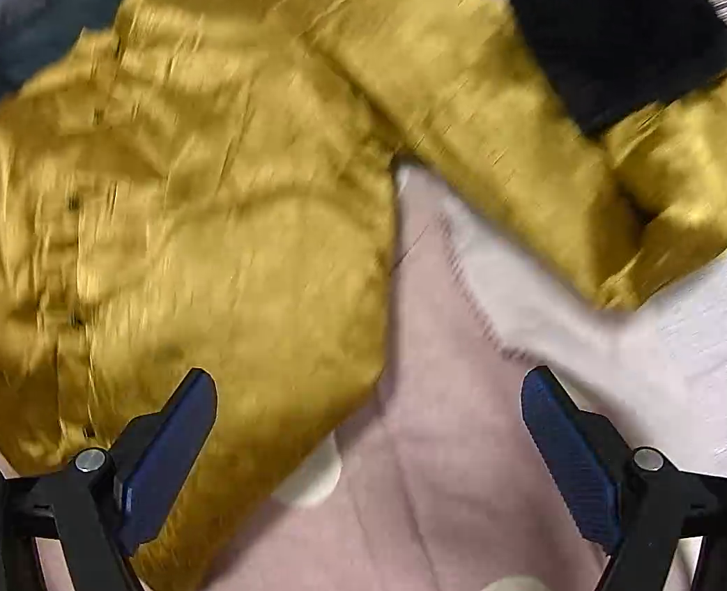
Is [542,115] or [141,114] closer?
[542,115]

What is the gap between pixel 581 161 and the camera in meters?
0.199

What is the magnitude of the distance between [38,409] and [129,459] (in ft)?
0.995

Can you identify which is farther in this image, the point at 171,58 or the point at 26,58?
the point at 26,58

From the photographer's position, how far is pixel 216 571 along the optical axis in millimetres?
291

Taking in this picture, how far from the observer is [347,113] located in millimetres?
256

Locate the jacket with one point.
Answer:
(174, 220)

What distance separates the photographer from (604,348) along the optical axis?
0.195 meters

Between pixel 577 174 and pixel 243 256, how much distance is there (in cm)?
19.5

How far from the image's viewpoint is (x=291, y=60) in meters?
0.262

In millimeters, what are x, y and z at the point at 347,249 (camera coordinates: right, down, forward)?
(-9, -26, 246)

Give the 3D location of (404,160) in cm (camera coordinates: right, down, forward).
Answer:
(2.6, -8.5, 26.1)

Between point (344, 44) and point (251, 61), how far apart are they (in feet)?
0.226

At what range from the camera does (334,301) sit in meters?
0.242

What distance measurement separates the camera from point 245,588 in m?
0.283

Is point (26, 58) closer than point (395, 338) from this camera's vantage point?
No

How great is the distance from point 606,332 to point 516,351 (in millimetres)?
49

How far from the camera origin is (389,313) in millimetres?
252
